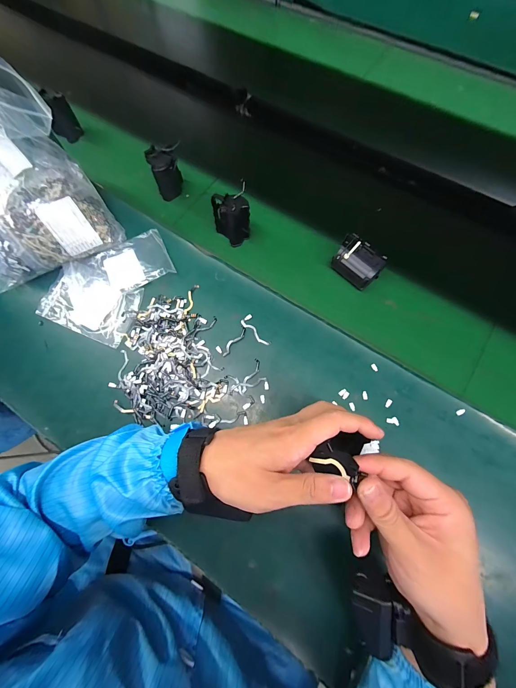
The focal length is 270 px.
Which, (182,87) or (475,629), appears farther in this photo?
(182,87)

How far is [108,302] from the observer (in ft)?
1.311

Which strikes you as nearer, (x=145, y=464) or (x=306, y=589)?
(x=145, y=464)

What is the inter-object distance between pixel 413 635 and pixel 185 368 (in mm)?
334

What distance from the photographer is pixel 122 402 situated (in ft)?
1.182

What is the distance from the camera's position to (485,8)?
0.607 metres

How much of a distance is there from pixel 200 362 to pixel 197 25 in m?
1.082

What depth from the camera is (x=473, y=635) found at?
7.50 inches

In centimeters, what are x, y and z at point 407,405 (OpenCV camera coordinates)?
(19.2, 7.9, 34.7)

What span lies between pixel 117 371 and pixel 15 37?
62.5 cm

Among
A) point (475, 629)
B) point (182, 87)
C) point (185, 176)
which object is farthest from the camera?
point (182, 87)

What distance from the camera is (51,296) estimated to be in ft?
1.329

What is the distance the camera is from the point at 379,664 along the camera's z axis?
0.765 ft

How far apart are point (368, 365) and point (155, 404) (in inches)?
11.40

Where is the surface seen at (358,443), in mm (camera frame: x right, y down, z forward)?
(101, 99, 270)

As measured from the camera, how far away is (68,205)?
0.370 m

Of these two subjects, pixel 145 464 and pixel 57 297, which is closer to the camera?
pixel 145 464

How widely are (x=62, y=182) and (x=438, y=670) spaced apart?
638mm

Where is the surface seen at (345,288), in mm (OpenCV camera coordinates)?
(133, -84, 409)

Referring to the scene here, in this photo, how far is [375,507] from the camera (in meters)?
0.206

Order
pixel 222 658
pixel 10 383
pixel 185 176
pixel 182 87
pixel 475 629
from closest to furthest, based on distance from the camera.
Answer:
pixel 475 629 < pixel 222 658 < pixel 10 383 < pixel 185 176 < pixel 182 87

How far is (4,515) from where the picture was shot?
0.244 m

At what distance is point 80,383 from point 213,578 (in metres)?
0.298
